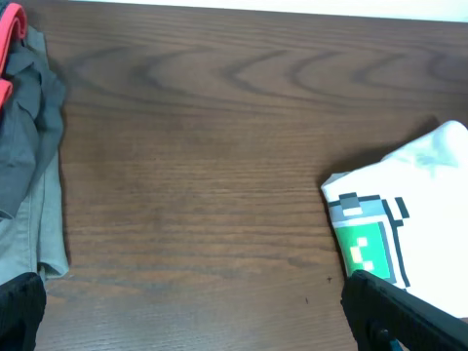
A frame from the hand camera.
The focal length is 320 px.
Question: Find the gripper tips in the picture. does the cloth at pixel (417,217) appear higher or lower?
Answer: In the picture, the cloth at pixel (417,217) appears higher than the gripper tips.

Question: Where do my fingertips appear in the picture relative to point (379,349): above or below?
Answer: In the picture, the fingertips are above point (379,349).

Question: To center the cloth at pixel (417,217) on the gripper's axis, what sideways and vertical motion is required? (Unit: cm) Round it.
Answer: Shift 25 cm right and 12 cm down.

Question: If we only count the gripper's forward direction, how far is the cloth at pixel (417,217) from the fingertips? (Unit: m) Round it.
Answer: Approximately 0.22 m.

